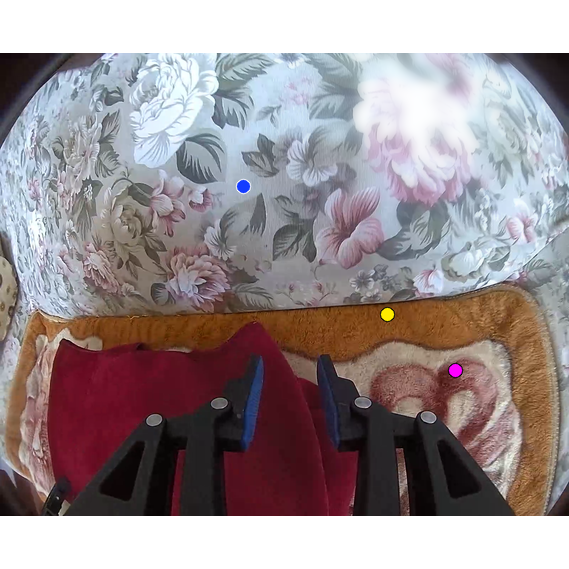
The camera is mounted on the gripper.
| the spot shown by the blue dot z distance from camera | 6 in |
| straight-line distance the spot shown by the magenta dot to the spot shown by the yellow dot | 4 in |
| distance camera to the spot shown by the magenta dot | 6 in |
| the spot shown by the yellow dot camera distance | 8 in |
